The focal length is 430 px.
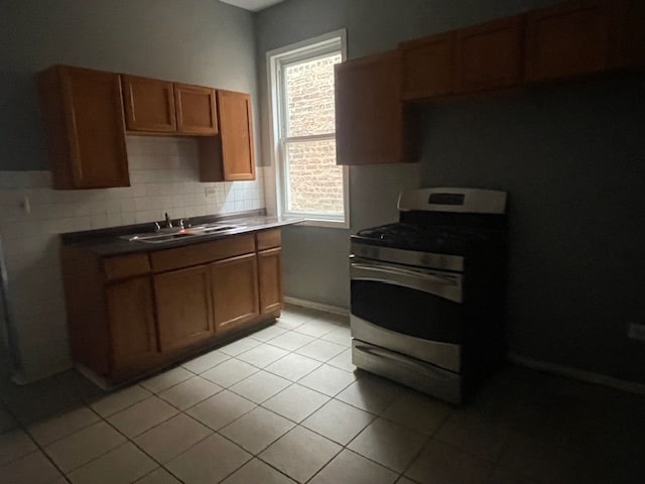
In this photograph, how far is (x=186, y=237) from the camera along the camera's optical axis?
2965 mm

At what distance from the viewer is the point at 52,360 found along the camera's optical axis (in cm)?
287

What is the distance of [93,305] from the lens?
2.63 m

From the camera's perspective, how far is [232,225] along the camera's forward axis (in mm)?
3643

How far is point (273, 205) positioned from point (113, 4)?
2043 mm

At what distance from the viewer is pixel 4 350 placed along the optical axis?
3.27 metres

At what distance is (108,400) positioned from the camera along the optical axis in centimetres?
253

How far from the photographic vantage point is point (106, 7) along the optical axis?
301 cm

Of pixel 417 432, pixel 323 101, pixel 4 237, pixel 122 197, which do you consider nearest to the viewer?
pixel 417 432

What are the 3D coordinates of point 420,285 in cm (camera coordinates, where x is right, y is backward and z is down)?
(55, -239, 25)

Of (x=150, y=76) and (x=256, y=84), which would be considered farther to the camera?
(x=256, y=84)

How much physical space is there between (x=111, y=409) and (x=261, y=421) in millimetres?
897

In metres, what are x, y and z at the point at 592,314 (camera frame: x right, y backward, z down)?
(1.60, -2.53, 0.43)

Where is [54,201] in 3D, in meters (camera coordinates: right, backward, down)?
(-1.76, -2.80, -0.27)

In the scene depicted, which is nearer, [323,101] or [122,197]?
[122,197]

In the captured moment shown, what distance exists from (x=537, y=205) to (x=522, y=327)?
80cm

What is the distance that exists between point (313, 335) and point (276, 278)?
0.59 m

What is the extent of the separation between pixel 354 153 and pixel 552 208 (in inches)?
54.1

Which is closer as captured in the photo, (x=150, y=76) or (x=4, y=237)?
(x=4, y=237)

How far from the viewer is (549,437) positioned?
80.9 inches

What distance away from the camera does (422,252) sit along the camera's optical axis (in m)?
2.37

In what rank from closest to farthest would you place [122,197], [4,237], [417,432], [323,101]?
[417,432]
[4,237]
[122,197]
[323,101]

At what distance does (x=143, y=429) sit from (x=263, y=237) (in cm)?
168
